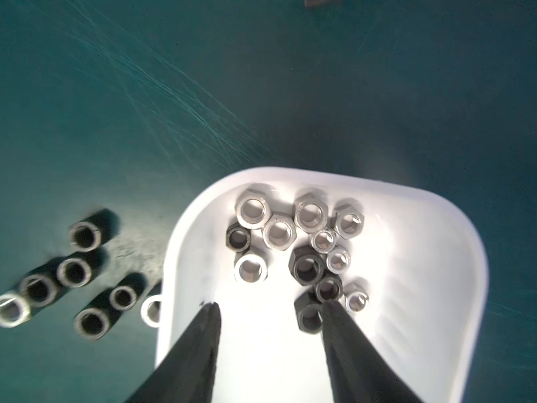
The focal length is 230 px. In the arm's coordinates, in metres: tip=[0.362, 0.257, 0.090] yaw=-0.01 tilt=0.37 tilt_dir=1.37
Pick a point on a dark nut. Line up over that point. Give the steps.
Dark nut: pixel (238, 235)
Where the gripper would land: (259, 263)
Gap right in the picture ≈ -0.015 m
Gap up in the picture ≈ 0.018 m
Picture right, in the arm's axes = (cos(yaw), sin(yaw)) = (cos(-0.01), sin(-0.01)) = (1.000, -0.010)
Picture up, in the arm's axes = (-sin(yaw), cos(yaw)) = (0.010, 1.000)
Move = gap right × picture right + gap up × picture up = -0.015 × (1.000, -0.010) + 0.018 × (0.010, 1.000) = (-0.015, 0.018) m
Target = tip + move = (0.362, 0.257) + (-0.015, 0.018) = (0.347, 0.275) m
Distance to move = √((-0.015)² + 0.018²) = 0.023 m
Already lined up (within 0.02 m)? 0.023 ≥ 0.02, so no
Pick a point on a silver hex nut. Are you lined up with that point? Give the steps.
Silver hex nut: pixel (278, 234)
Where the gripper would land: (259, 263)
Gap right in the picture ≈ 0.014 m
Gap up in the picture ≈ 0.018 m
Picture right, in the arm's axes = (cos(yaw), sin(yaw)) = (cos(-0.01), sin(-0.01)) = (1.000, -0.010)
Picture up, in the arm's axes = (-sin(yaw), cos(yaw)) = (0.010, 1.000)
Move = gap right × picture right + gap up × picture up = 0.014 × (1.000, -0.010) + 0.018 × (0.010, 1.000) = (0.014, 0.018) m
Target = tip + move = (0.362, 0.257) + (0.014, 0.018) = (0.376, 0.275) m
Distance to move = √(0.014² + 0.018²) = 0.023 m
Lined up (within 0.02 m)? 0.023 ≥ 0.02, so no
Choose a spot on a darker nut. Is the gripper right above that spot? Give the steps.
Darker nut: pixel (307, 267)
Where the gripper would land: (259, 263)
Gap right in the picture ≈ 0.037 m
Gap up in the picture ≈ -0.007 m
Picture right, in the arm's axes = (cos(yaw), sin(yaw)) = (cos(-0.01), sin(-0.01)) = (1.000, -0.010)
Picture up, in the arm's axes = (-sin(yaw), cos(yaw)) = (0.010, 1.000)
Move = gap right × picture right + gap up × picture up = 0.037 × (1.000, -0.010) + (-0.007) × (0.010, 1.000) = (0.037, -0.007) m
Target = tip + move = (0.362, 0.257) + (0.037, -0.007) = (0.399, 0.250) m
Distance to move = √(0.037² + (-0.007)²) = 0.038 m
Lined up (within 0.02 m)? 0.038 ≥ 0.02, so no
